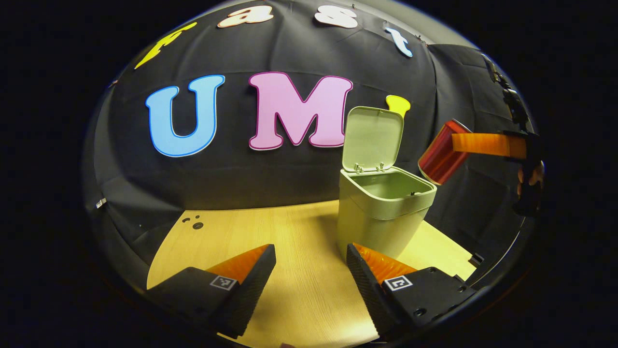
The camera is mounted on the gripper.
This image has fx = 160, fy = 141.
**Which is at a greater distance from the camera, the spot at pixel (x=197, y=115) or the spot at pixel (x=366, y=93)?**
The spot at pixel (x=366, y=93), by depth.

**Work out how far the spot at pixel (x=377, y=160) is from the camera's viewpoint. Use mm.**
Approximately 423 millimetres.

**Depth of the spot at pixel (x=301, y=256) from the viewer in mm?**
Maybe 413 millimetres.

**Distance from the spot at pixel (x=301, y=256) to the spot at pixel (x=366, y=93) in mm?**
701 millimetres

**Judging by depth only, is the spot at pixel (x=390, y=283) nearer to the viewer than the spot at pixel (x=280, y=82)? (yes/no)**
Yes.

**Estimate the camera's range to the spot at pixel (x=233, y=99). Use mm.**
383 millimetres from the camera.

